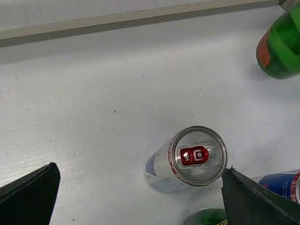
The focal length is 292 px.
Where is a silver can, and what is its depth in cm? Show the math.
Location: (193, 156)
Opposite edges: (168, 142), (206, 185)
Size in pixels = √((206 - 168)² + (185 - 142)²) = 57 px
Real size ≈ 4.9 cm
Depth = focal length · real size / size in pixels = 292 · 4.9 / 57 = 25.1 cm
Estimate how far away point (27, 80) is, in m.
0.36
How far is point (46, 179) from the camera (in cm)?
13.3
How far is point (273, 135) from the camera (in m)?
0.42
